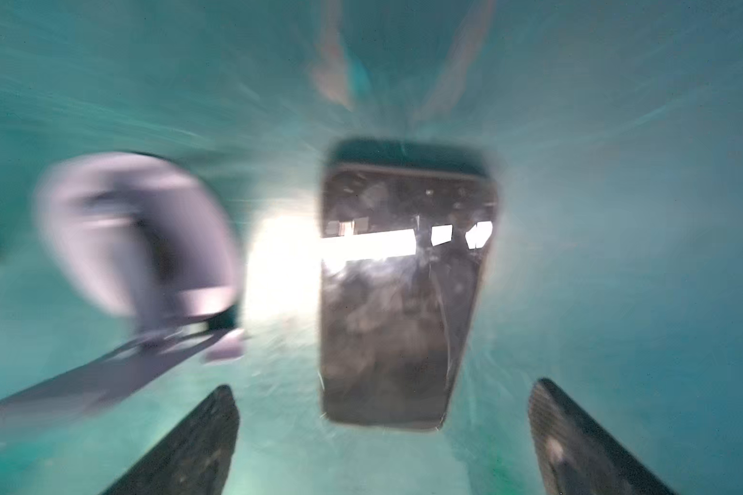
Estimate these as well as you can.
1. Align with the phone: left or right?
Right, I think.
